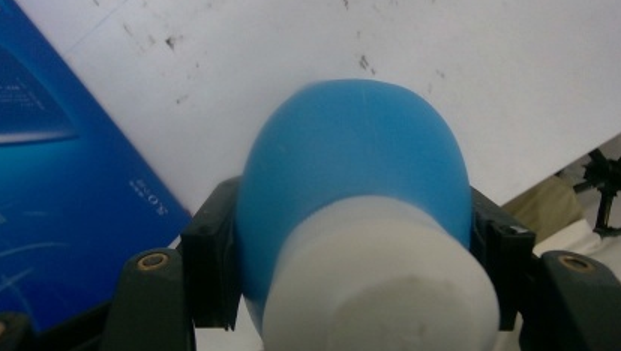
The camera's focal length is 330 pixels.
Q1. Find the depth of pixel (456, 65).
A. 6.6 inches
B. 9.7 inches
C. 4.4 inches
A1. B

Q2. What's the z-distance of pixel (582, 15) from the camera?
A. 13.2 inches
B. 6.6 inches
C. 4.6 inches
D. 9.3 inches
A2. D

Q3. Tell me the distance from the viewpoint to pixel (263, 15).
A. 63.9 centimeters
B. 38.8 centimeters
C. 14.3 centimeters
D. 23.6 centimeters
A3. D

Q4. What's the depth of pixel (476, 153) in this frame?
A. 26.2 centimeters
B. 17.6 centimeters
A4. A

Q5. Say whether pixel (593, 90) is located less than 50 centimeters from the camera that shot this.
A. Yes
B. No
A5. A

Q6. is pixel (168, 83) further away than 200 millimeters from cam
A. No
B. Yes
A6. B

